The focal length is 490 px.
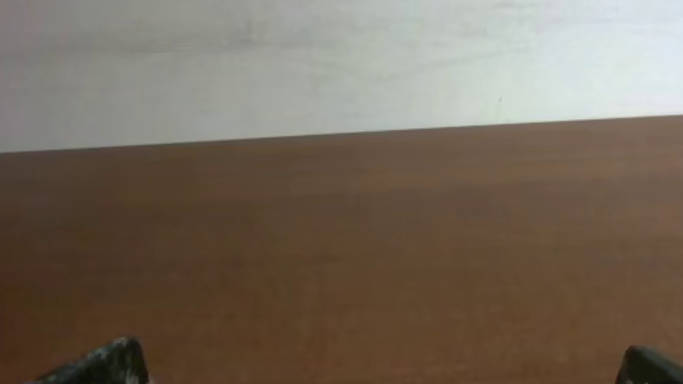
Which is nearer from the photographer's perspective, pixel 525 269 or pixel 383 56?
pixel 525 269

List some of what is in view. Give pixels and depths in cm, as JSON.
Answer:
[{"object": "pale wall", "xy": [358, 12], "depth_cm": 55.5}]

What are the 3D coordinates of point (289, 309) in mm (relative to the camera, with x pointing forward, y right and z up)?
(362, -37, -85)

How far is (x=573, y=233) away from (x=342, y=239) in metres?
0.20

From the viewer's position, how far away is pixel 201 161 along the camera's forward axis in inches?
23.72

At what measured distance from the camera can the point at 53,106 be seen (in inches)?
25.29

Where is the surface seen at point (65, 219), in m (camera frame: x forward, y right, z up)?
(0.512, -0.271, -0.028)

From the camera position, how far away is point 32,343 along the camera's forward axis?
14.24 inches

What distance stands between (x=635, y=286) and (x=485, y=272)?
0.11 m

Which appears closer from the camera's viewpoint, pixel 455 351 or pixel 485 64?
pixel 455 351

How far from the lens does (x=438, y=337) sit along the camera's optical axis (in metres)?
0.32

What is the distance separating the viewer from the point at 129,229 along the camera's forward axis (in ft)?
1.59

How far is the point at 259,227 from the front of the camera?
462 millimetres

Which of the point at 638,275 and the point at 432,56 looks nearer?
the point at 638,275

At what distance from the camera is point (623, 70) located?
559 millimetres

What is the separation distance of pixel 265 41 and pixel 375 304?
14.11 inches

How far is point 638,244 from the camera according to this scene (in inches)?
14.84

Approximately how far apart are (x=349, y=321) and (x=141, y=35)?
0.43m
